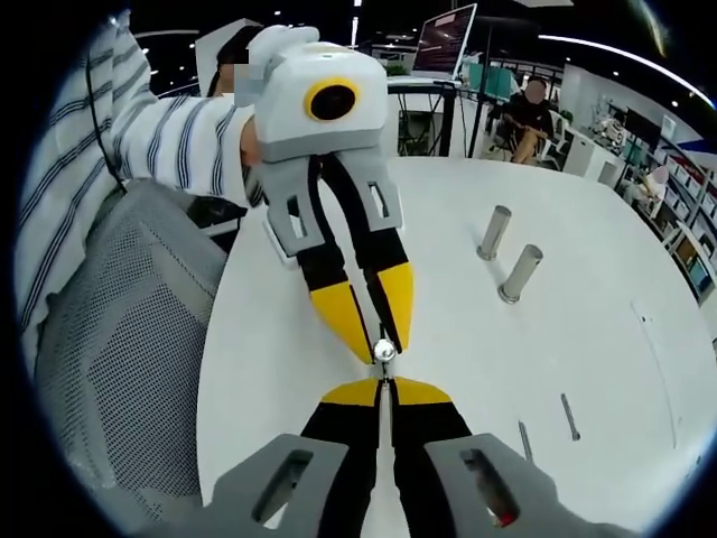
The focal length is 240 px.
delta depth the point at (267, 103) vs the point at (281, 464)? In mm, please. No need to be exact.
39 mm more distance.

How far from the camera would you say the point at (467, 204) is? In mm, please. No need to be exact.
The point at (467, 204) sits about 340 mm away.

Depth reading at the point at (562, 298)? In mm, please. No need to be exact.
Roughly 218 mm from the viewpoint.

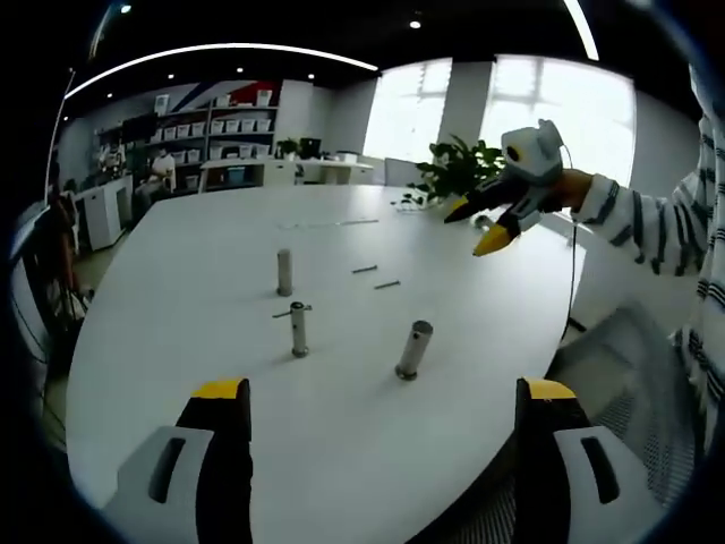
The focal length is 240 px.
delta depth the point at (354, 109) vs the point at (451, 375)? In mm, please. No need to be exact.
3742 mm more distance.

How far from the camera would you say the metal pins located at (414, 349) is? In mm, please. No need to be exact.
The metal pins located at (414, 349) sit about 211 mm away.

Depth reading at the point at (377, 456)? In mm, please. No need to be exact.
Roughly 154 mm from the viewpoint.

